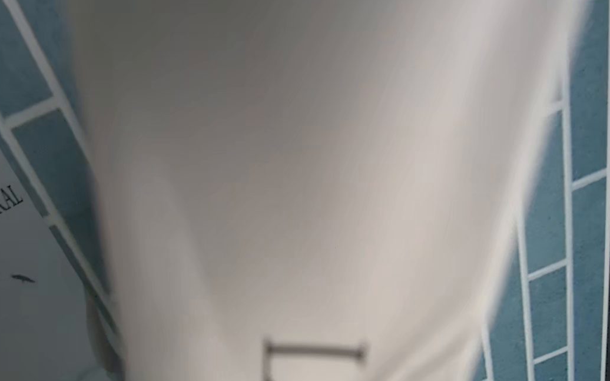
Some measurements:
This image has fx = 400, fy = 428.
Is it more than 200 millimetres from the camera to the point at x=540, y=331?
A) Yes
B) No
A) Yes
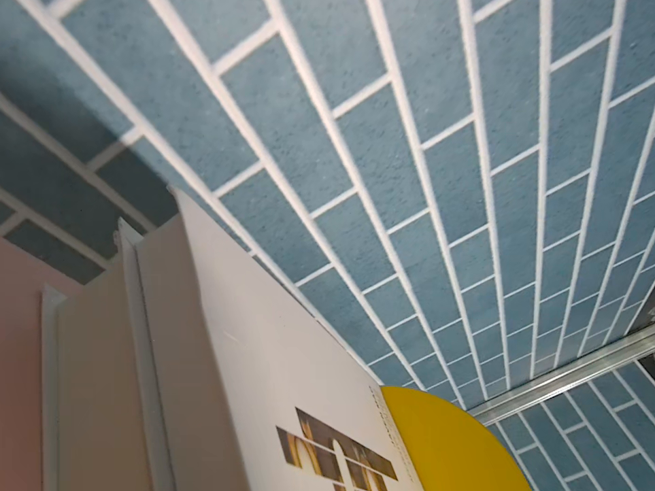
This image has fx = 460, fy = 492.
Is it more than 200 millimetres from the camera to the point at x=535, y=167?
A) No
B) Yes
B) Yes
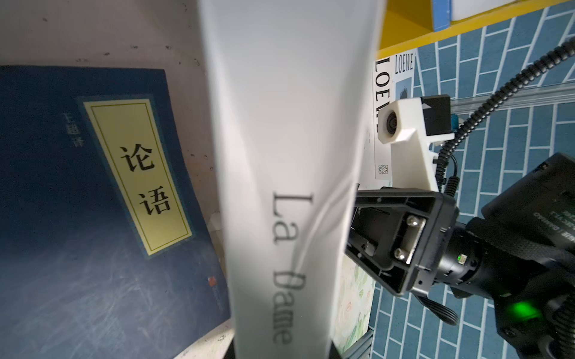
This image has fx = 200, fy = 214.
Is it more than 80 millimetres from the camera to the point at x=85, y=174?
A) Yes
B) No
A) Yes
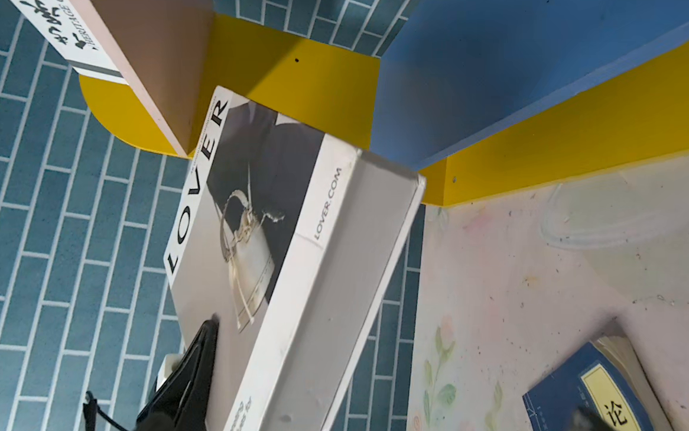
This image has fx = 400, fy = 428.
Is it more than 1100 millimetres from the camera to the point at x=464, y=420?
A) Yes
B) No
B) No
